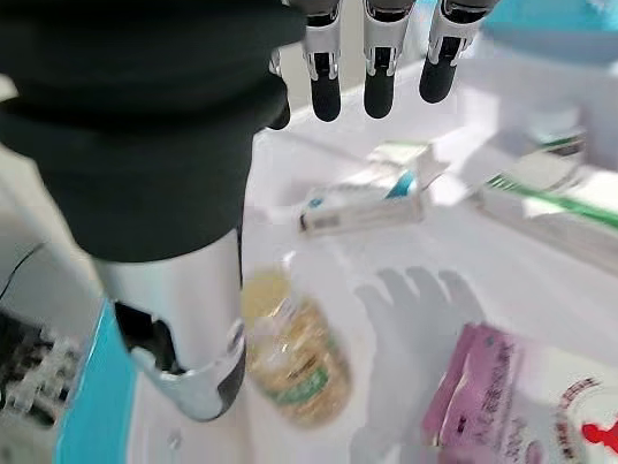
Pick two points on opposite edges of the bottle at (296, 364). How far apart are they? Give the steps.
Physical span ≈ 10.4 cm
Edges: (253, 274), (324, 422)
Apparent span = √((324 - 253)² + (422 - 274)²) = 164 px
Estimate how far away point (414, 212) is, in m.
0.358
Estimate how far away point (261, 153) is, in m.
0.409
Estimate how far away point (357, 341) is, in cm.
26.9
